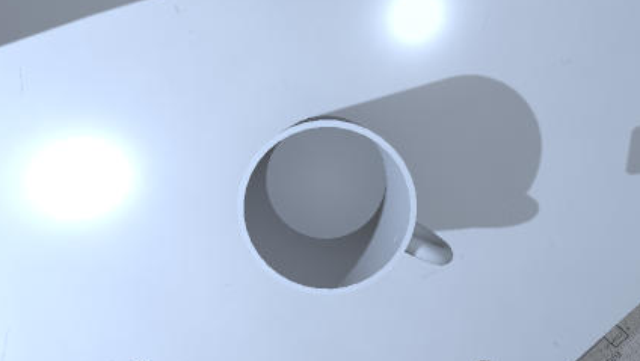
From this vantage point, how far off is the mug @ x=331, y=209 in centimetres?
28.2 centimeters

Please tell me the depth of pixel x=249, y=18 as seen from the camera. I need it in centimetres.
26.5 centimeters

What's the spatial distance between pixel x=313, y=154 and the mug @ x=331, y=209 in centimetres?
3.8 centimeters

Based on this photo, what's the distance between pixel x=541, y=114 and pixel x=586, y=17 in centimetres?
6.3 centimeters

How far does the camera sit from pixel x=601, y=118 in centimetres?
27.4 centimeters

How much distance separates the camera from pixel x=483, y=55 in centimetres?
26.8 centimeters

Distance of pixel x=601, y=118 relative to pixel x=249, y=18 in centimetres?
23.4 centimeters

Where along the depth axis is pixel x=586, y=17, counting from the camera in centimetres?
26.4 centimeters

